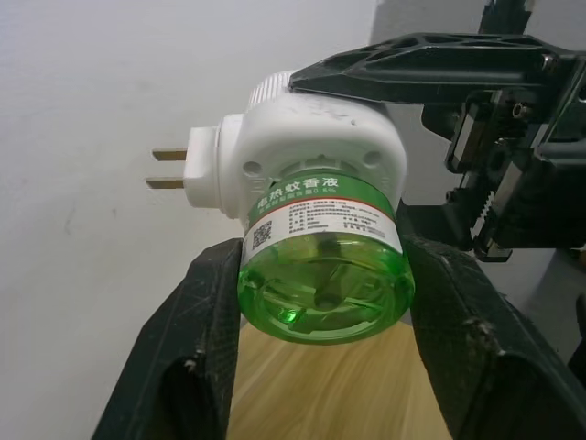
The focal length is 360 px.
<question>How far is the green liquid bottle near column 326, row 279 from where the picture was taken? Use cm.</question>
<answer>approximately 7.8 cm</answer>
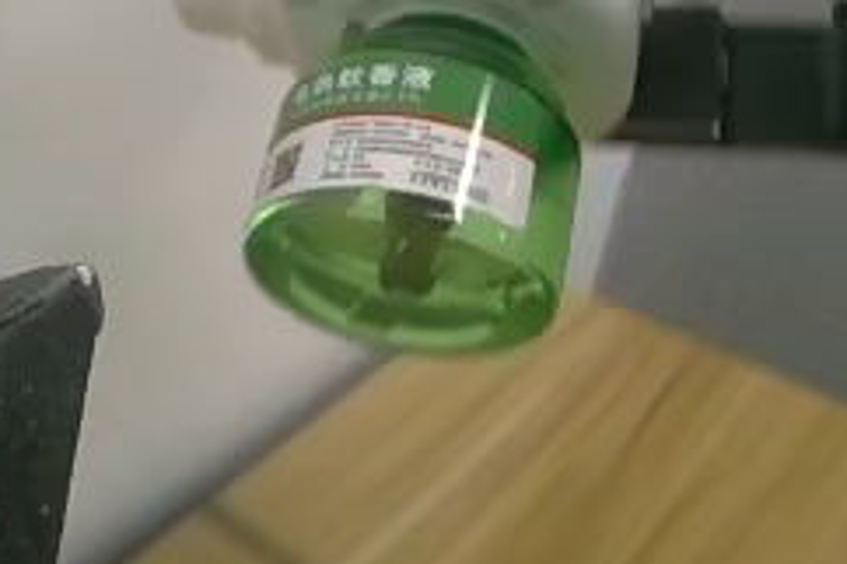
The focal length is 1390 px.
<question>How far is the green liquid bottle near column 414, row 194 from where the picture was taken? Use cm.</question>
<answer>approximately 15.5 cm</answer>
